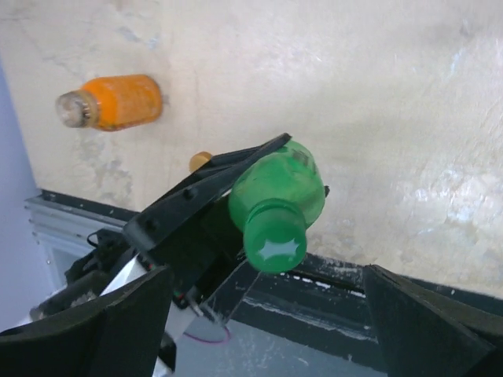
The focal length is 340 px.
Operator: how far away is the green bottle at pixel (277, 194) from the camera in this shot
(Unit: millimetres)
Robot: Roughly 192 mm from the viewpoint.
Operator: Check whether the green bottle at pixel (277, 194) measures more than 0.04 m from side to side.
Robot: yes
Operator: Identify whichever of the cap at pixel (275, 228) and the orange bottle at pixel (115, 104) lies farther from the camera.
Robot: The orange bottle is the more distant one.
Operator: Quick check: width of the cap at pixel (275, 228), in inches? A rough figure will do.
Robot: Around 1 in, I'd say.
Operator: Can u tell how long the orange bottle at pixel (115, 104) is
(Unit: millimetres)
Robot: I'd guess 119 mm.
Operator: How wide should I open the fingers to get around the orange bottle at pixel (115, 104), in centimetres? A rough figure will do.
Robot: About 6 cm across.
